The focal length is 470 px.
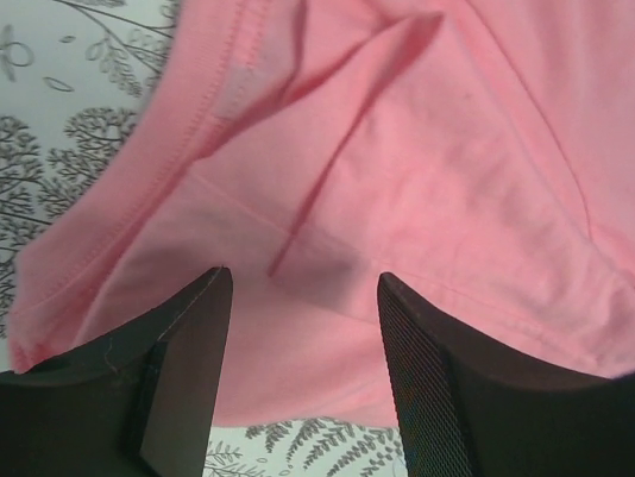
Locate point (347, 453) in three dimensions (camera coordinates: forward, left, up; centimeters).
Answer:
(23.1, -1.5, -10.5)

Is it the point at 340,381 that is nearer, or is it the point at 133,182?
the point at 133,182

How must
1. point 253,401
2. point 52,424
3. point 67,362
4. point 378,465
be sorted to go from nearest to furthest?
point 52,424, point 67,362, point 253,401, point 378,465

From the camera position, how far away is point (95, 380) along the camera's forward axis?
61mm

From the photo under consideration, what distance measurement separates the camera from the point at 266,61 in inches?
5.16

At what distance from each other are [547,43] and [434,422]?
0.449 feet

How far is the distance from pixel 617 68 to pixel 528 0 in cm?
4.9

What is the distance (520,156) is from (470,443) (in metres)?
0.122

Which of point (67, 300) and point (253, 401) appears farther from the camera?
point (253, 401)

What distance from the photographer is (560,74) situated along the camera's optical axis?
164mm

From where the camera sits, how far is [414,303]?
0.112m

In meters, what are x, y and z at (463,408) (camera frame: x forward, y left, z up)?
(0.068, -0.021, -0.024)

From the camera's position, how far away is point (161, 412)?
0.082m

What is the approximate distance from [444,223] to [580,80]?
2.81 inches

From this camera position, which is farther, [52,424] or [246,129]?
[246,129]

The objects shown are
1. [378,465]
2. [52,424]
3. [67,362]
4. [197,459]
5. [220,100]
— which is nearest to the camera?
[52,424]

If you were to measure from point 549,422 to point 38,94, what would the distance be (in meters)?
0.132

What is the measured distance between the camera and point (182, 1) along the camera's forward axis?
12.0cm

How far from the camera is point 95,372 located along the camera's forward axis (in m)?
0.067

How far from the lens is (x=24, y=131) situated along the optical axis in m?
0.121

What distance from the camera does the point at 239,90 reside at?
0.132 metres

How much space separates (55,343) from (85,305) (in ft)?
0.053

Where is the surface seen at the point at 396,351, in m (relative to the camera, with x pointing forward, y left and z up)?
(0.115, -0.019, -0.028)
